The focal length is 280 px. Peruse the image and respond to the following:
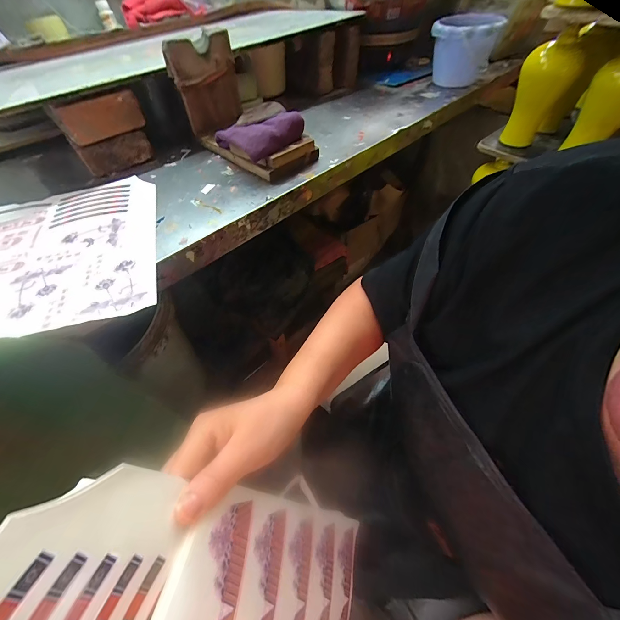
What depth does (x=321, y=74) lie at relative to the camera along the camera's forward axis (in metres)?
0.748

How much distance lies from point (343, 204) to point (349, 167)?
1.206 feet

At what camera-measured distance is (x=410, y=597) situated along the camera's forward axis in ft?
1.200

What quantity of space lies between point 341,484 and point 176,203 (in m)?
0.537

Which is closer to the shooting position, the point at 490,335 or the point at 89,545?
the point at 89,545

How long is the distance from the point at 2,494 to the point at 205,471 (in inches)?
12.84

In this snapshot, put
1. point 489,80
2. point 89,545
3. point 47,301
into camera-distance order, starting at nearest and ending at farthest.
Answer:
point 89,545 → point 47,301 → point 489,80

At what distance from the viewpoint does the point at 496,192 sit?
0.688 feet

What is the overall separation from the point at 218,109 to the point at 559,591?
75.0 cm

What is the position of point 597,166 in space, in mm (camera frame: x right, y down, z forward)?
(165, -82, 162)

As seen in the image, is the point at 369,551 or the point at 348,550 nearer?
the point at 348,550

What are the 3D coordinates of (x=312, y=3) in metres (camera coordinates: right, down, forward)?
(0.011, -1.495, 1.369)

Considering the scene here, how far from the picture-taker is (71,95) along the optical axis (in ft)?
1.403

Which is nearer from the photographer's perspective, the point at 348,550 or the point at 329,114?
the point at 348,550

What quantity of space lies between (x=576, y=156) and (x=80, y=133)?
620 mm

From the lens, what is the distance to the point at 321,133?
1.909 ft

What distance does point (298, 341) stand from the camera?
959 millimetres

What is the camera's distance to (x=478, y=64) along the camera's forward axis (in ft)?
2.469

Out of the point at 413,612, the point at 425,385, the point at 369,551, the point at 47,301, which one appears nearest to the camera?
the point at 425,385

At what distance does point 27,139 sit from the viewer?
0.574 metres

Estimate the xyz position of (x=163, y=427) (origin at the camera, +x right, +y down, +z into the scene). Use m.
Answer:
(-0.249, 0.200, 0.473)

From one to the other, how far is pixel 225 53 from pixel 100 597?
0.698 metres

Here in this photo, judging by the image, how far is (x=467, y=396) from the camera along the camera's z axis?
226 millimetres
